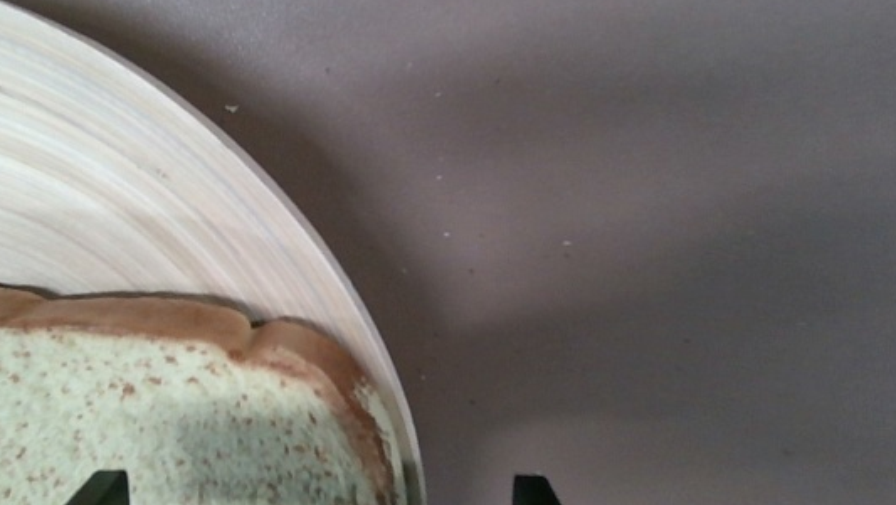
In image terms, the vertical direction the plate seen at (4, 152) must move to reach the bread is down.
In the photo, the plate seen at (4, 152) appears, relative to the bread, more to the left.
